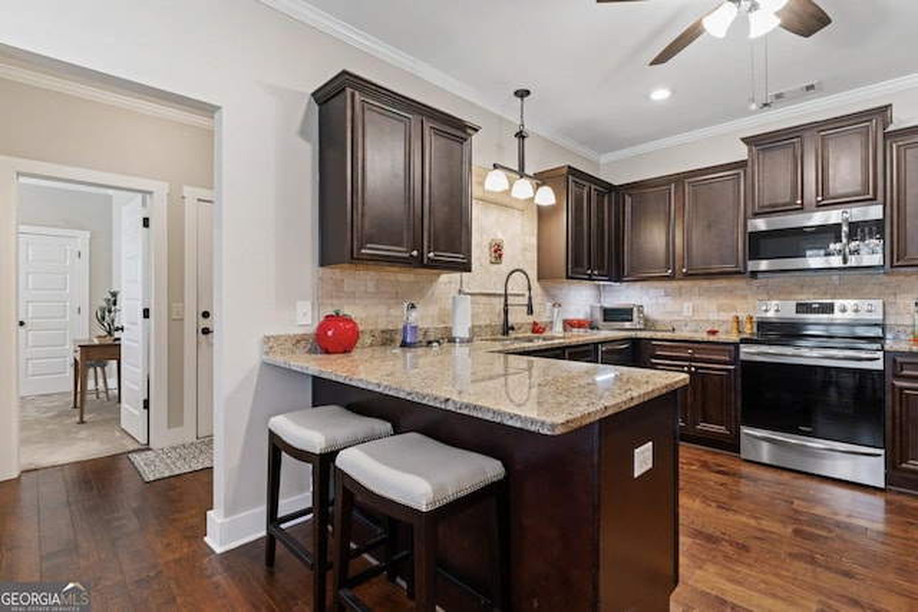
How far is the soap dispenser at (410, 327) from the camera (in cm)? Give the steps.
Edges: (413, 302), (409, 347)
Real span ≈ 28.0 cm
Span in pixels = √((413 - 409)² + (347 - 302)²) = 45 px
Focal length ≈ 450 px
Depth = focal length · real span / span in pixels = 450 · 28.0 / 45 = 280.0 cm
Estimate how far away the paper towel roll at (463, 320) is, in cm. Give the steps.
Edges: (463, 294), (461, 341)
Real span ≈ 33.0 cm
Span in pixels = √((463 - 461)² + (341 - 294)²) = 47 px
Depth = focal length · real span / span in pixels = 450 · 33.0 / 47 = 316.0 cm
